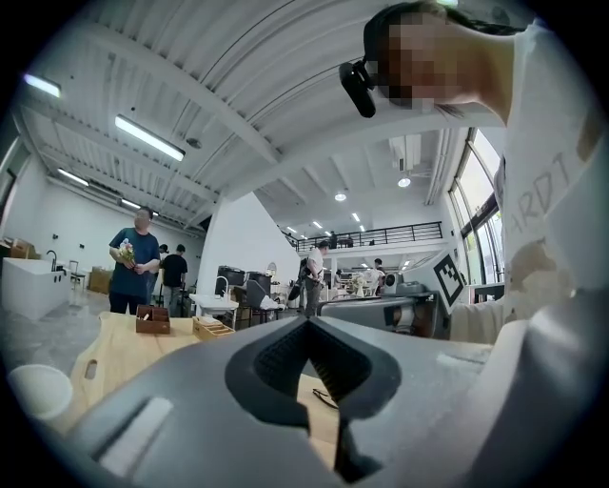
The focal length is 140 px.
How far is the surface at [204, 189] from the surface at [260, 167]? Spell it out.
Five feet.

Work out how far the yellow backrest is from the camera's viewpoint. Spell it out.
Not in view.

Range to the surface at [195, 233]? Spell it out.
Fourteen feet.

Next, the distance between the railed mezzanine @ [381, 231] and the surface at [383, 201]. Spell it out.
Five feet.

